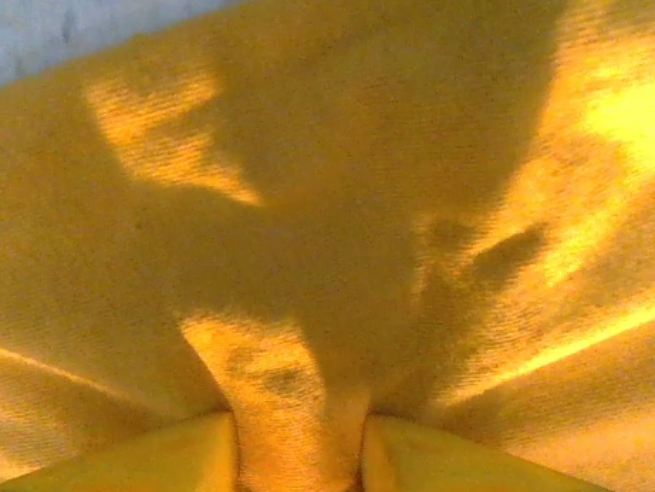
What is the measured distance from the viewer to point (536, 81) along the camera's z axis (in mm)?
67

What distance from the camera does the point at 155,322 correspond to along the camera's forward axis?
0.078 m

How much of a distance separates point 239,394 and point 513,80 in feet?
0.185

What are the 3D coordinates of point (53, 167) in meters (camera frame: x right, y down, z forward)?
(-0.037, -0.011, 0.072)

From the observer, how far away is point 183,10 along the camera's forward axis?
0.067 meters

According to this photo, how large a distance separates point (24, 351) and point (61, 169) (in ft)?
0.094

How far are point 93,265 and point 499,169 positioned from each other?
0.056 m

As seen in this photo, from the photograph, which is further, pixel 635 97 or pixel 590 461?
pixel 590 461

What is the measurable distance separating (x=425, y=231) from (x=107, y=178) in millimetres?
43

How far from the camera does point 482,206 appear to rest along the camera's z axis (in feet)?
0.238

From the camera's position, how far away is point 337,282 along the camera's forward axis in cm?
7.7

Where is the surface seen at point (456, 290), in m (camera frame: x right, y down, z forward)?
(0.018, 0.006, 0.077)

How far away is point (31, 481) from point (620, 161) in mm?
84

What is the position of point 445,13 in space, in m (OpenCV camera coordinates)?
(0.014, -0.028, 0.066)

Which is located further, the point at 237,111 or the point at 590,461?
the point at 590,461

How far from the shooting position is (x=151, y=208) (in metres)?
0.074

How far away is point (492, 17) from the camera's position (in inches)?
2.59

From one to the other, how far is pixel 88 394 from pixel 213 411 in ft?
0.064

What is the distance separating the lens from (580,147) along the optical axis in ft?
0.232

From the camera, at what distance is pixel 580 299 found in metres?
0.077
